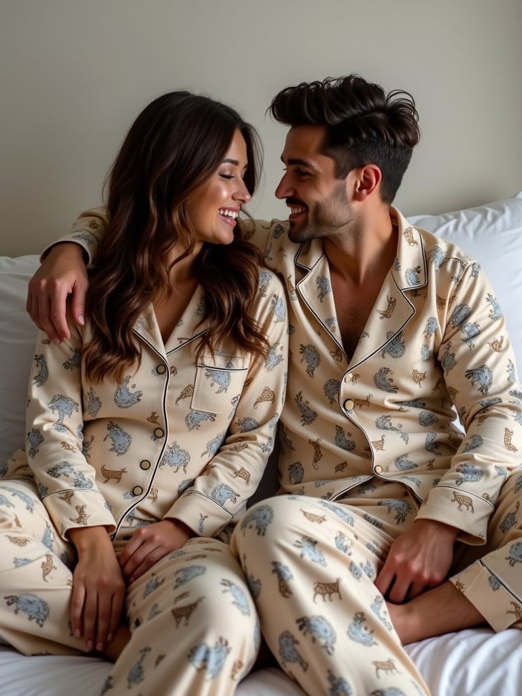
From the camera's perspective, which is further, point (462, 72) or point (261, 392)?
point (462, 72)

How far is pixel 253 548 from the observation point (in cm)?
134

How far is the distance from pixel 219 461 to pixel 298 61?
3.88 feet

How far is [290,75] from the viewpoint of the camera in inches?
88.1

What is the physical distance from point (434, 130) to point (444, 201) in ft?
0.69

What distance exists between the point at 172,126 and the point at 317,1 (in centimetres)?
78

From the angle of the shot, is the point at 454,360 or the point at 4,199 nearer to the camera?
the point at 454,360

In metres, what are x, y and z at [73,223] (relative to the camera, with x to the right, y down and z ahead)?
(-0.48, -0.32, 2.07)

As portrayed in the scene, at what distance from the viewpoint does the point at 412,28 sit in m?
2.29

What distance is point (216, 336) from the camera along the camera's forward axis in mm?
1729

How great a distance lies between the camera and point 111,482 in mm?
1681

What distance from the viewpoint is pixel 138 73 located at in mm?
2186

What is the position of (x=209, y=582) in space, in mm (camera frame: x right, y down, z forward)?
(-82, 370, 1261)

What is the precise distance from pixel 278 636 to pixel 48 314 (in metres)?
0.80

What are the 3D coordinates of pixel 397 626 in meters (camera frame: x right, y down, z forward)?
(0.24, 0.49, 1.42)

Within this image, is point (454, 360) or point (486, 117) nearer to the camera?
point (454, 360)

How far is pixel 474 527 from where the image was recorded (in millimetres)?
1550

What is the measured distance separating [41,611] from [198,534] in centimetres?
35

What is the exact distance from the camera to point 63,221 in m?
2.25

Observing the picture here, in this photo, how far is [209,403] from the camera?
1.71 m

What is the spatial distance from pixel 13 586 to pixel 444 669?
2.44ft
